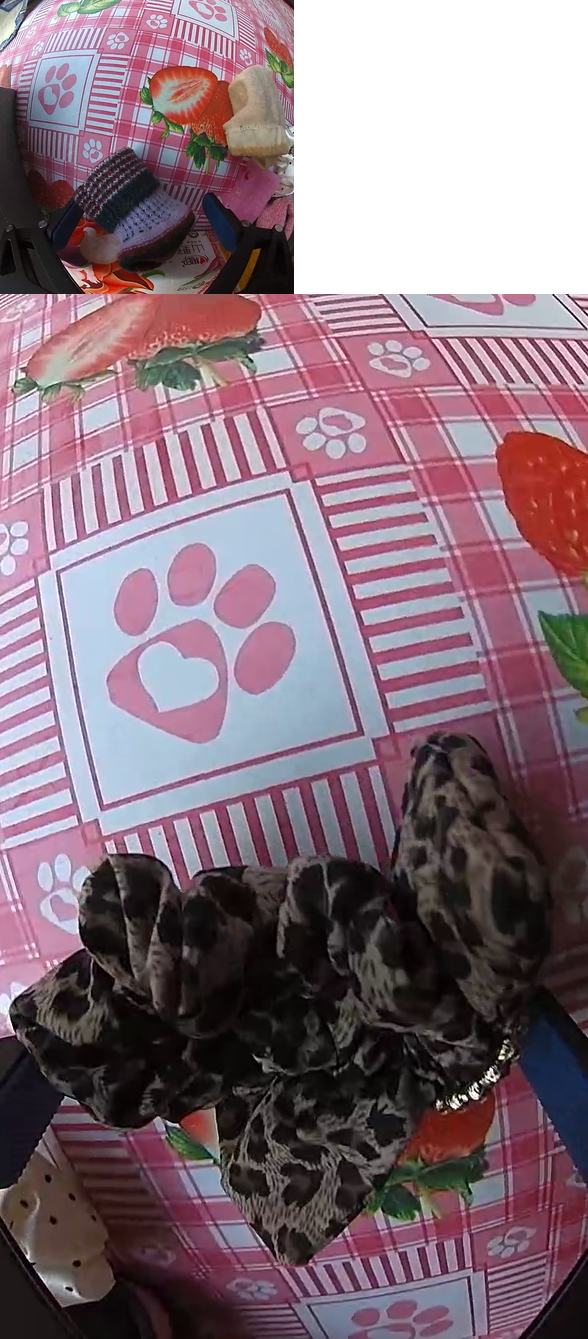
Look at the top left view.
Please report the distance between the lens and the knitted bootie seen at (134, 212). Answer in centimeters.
6.6

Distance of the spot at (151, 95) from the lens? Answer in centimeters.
9.9

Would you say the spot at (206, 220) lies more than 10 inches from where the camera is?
No

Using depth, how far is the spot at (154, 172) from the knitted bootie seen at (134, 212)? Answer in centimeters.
4.9

